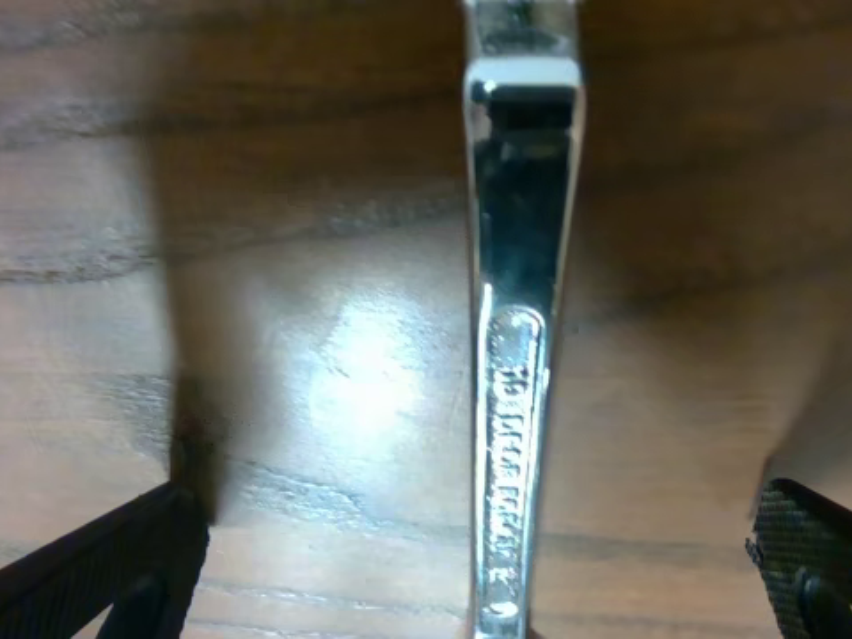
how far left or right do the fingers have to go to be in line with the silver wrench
5mm right.
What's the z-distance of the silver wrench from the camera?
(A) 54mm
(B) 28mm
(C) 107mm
A
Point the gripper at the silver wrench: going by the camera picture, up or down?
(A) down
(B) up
B
